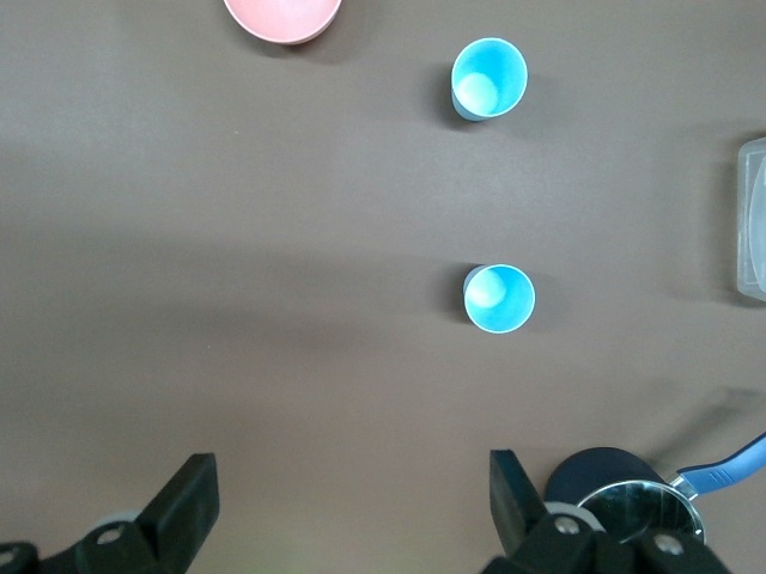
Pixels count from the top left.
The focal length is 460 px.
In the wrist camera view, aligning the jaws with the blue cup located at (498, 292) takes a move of 15cm to the right and 1cm up.
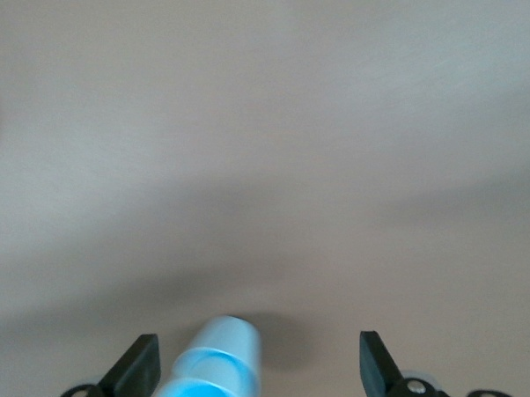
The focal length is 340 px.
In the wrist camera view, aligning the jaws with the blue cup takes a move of 4cm to the left and 9cm down.
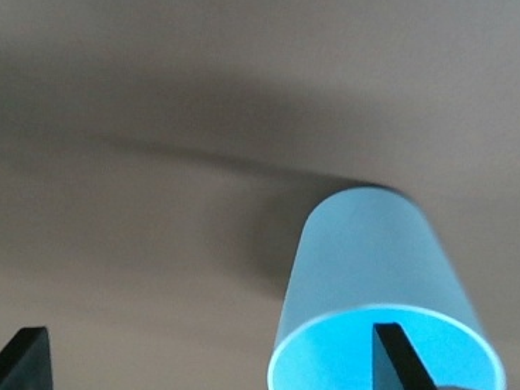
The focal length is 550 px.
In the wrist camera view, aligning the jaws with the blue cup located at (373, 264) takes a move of 5cm to the right and 1cm up.
